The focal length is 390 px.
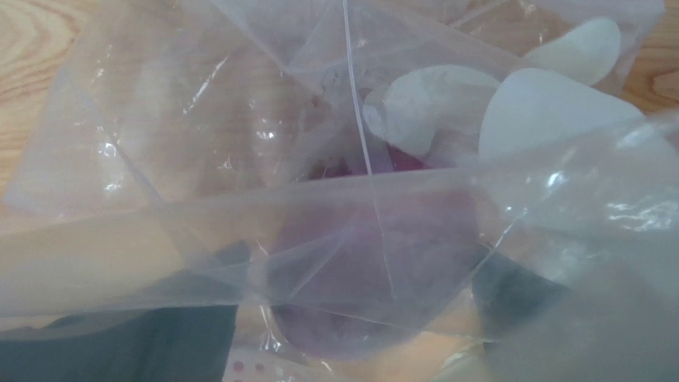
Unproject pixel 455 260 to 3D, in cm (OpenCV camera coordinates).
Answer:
(3.6, 2.2, 12.0)

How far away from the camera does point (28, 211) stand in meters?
0.147

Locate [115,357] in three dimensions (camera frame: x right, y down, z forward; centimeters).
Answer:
(-3.7, 2.8, 6.7)

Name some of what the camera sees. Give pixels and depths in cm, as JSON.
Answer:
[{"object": "purplish onion", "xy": [376, 269], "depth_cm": 12.2}]

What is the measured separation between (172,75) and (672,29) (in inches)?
6.39

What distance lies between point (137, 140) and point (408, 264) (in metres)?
0.099

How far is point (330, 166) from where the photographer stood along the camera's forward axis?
0.134m

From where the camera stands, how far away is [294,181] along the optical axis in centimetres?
14.0

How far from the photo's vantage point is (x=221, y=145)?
13.8 centimetres

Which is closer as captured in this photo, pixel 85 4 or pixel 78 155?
pixel 85 4

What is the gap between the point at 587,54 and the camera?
0.412 feet

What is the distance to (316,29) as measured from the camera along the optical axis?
4.57 inches

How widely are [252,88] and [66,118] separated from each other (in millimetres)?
62

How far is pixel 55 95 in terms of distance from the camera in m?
0.127

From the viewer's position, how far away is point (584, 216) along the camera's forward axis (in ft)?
0.447

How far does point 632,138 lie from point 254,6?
13.8 centimetres
